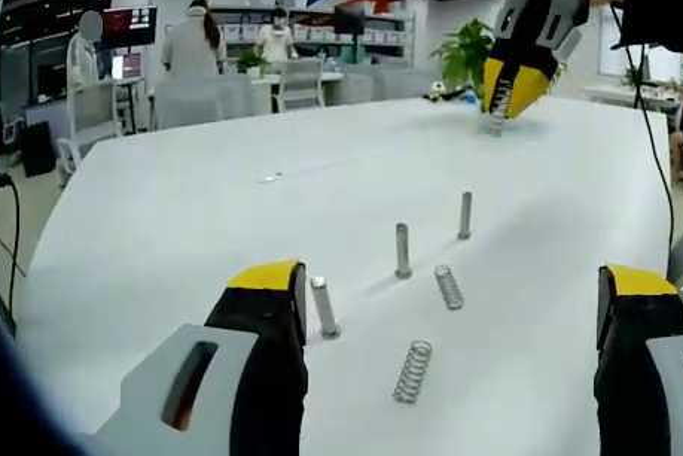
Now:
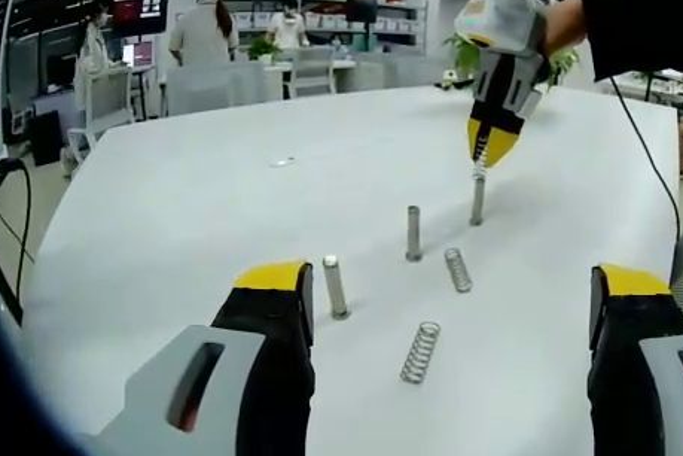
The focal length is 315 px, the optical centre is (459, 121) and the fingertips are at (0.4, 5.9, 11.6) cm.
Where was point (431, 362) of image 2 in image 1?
[424, 381]
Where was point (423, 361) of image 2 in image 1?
[416, 381]
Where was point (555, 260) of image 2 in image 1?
[550, 272]
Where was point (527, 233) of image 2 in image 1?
[519, 246]
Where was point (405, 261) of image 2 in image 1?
[395, 279]
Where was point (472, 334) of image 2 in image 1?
[466, 352]
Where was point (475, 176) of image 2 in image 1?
[462, 191]
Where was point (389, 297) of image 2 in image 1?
[379, 316]
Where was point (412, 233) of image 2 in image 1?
[401, 250]
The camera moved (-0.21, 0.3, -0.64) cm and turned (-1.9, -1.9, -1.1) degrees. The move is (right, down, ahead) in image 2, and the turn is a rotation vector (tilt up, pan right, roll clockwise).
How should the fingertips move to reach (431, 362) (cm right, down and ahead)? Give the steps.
Same point in image 1: (424, 381)
Lens distortion: too large to triangulate
Estimated depth ≈ 17.3 cm
Right of the camera ≈ -2.0 cm
Down from the camera ≈ 16.9 cm
Offset = (right, down, depth) - fingertips = (-2.0, 16.9, 17.3) - (0.4, 5.9, 11.6) = (-2.4, 11.0, 5.7) cm
Between the fingers? no
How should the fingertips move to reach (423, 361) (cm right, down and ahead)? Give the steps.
Same point in image 1: (416, 381)
Lens distortion: too large to triangulate
Estimated depth ≈ 17.2 cm
Right of the camera ≈ -2.5 cm
Down from the camera ≈ 16.7 cm
Offset = (right, down, depth) - fingertips = (-2.5, 16.7, 17.2) - (0.4, 5.9, 11.6) = (-2.9, 10.8, 5.6) cm
Between the fingers? no
